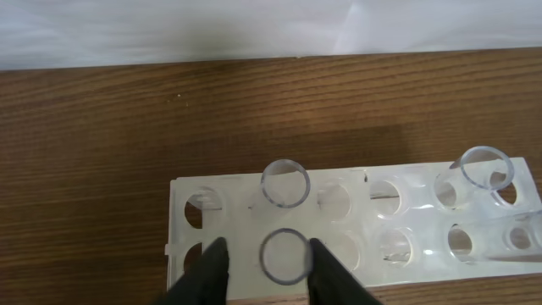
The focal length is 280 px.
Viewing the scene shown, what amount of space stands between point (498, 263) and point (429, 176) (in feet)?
0.157

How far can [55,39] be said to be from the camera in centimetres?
22.8

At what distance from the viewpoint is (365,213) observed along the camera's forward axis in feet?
0.438

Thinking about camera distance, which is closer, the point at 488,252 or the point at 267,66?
the point at 488,252

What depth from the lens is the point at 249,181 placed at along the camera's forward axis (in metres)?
0.132

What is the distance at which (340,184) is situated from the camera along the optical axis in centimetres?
13.6

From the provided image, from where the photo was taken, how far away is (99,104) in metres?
0.245

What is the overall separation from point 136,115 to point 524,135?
1.161 feet

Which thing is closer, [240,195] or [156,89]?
[240,195]

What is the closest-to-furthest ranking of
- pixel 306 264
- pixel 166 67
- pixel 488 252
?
pixel 306 264, pixel 488 252, pixel 166 67

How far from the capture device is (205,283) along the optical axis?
2.68 inches

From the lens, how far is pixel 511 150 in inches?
9.67

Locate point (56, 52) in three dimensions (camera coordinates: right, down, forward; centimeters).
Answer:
(-18.5, -8.9, 24.1)

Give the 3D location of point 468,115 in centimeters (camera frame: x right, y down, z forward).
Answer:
(19.2, -3.5, 25.7)

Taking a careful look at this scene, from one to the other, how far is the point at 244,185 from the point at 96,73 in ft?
0.703

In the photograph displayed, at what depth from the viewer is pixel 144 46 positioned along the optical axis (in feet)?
0.796

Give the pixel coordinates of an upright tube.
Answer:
(284, 253)
